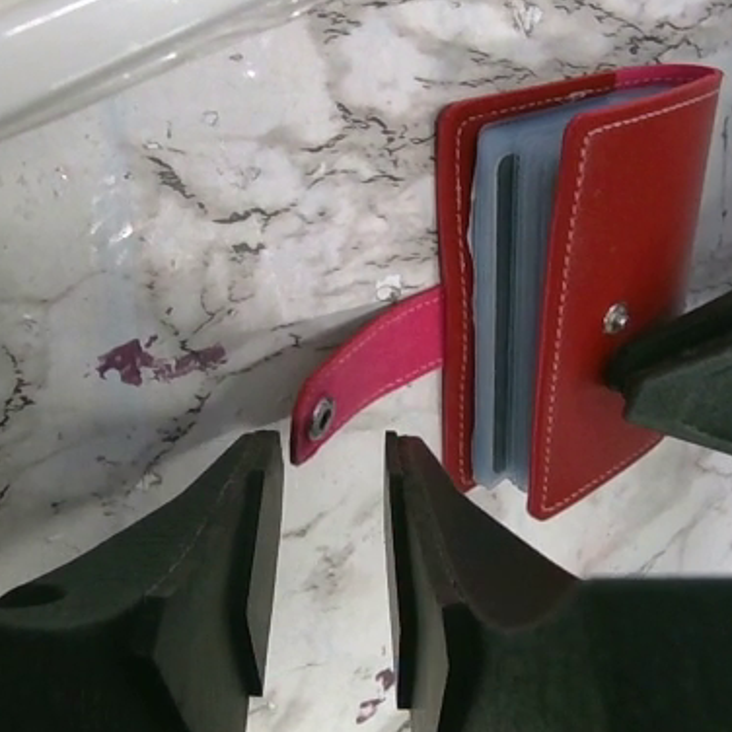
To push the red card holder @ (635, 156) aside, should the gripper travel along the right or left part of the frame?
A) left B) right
B
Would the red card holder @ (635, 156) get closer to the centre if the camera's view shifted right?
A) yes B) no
A
